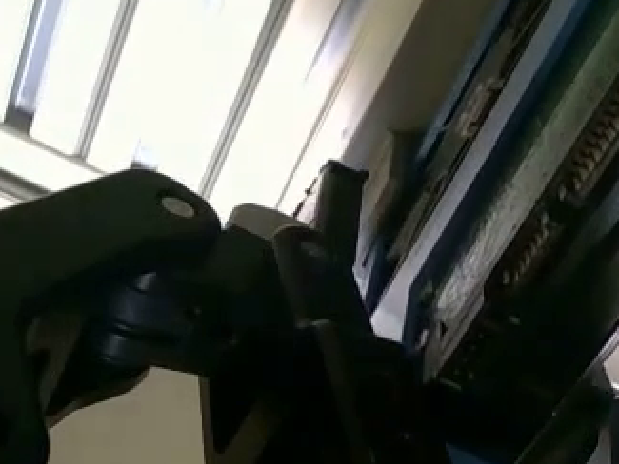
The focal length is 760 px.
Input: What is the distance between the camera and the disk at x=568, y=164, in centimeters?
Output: 8.3 centimeters
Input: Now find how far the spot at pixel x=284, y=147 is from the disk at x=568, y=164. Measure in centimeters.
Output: 17.7 centimeters
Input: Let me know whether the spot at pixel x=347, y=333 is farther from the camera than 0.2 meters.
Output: No
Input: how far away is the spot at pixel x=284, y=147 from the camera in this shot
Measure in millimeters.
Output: 256 millimeters
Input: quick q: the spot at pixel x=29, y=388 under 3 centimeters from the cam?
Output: No
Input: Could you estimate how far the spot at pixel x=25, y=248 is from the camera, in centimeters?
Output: 9.1 centimeters
